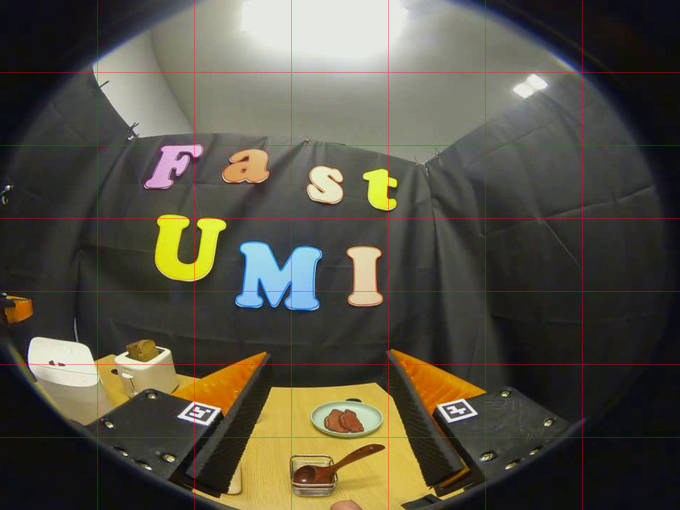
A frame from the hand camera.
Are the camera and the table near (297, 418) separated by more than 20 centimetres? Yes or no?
Yes

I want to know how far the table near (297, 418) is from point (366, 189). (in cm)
~114.2 centimetres

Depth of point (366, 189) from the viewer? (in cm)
~112.4 centimetres

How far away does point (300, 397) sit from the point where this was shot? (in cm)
~62.0 centimetres

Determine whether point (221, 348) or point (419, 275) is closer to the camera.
Point (221, 348)

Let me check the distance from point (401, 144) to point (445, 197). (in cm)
~164.6 centimetres

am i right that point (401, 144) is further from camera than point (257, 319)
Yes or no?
Yes

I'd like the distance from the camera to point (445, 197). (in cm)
~111.8 centimetres

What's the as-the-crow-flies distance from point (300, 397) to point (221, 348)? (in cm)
~39.8 centimetres

